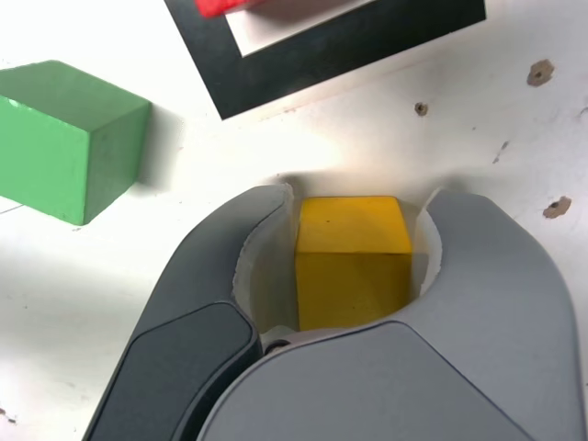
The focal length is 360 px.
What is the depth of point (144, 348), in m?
0.069
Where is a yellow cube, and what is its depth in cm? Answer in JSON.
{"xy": [351, 260], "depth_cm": 11.9}
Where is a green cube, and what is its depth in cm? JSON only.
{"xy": [69, 138], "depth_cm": 11.1}
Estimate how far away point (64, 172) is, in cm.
11.8
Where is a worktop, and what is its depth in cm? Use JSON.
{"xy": [478, 120], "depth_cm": 12.9}
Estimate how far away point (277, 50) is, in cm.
12.6
